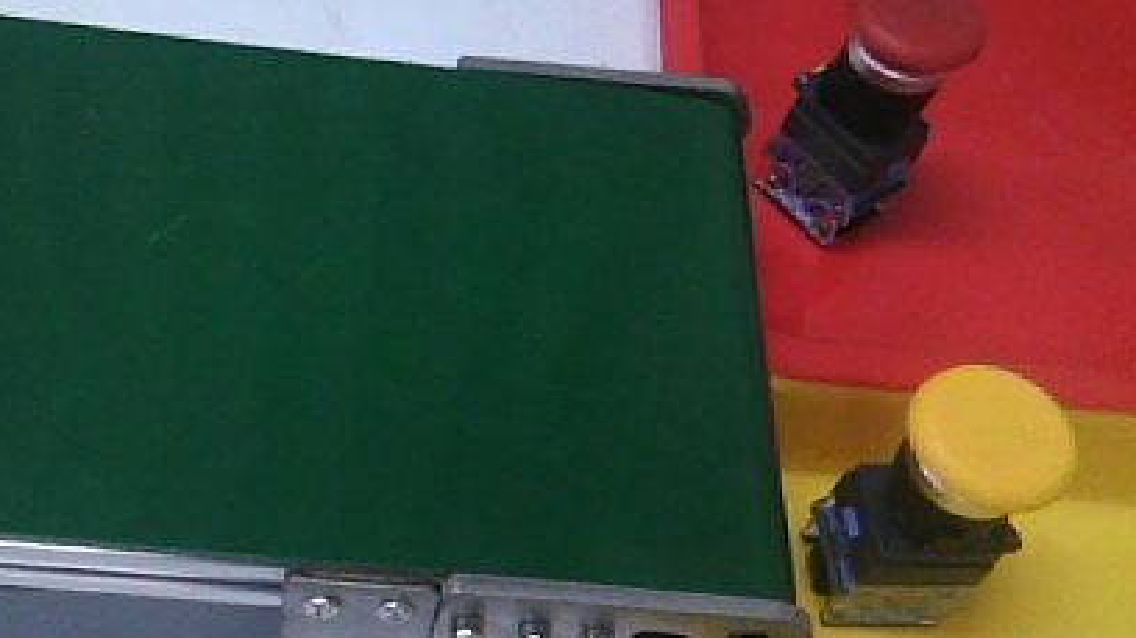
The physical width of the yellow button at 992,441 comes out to 3.6 cm.
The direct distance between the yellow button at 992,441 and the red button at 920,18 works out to 13.6 cm.
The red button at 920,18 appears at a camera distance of 37.7 cm.
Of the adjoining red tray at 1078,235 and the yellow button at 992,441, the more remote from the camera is the adjoining red tray.
